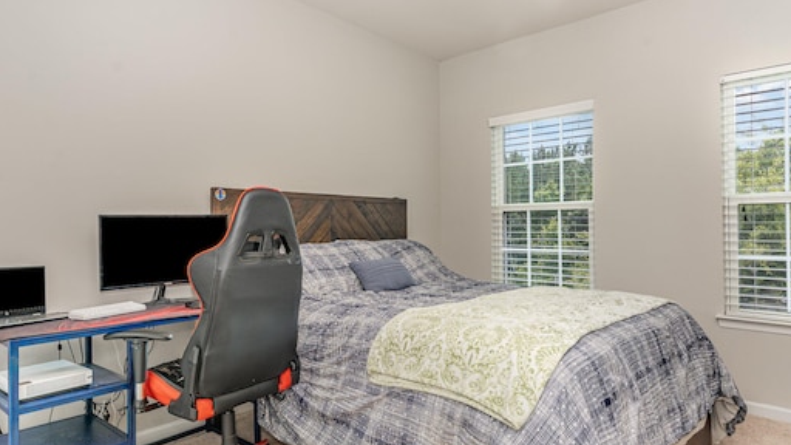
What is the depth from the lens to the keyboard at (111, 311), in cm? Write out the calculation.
Opposite edges: (67, 316), (145, 305)
Actual size parallel to the image plane ≈ 35.2 cm
Size in the image = √((145 - 67)² + (316 - 305)²) = 79 px
Focal length ≈ 510 px
Distance from the camera = focal length × actual size / size in the image = 510 × 35.2 / 79 = 227.2 cm
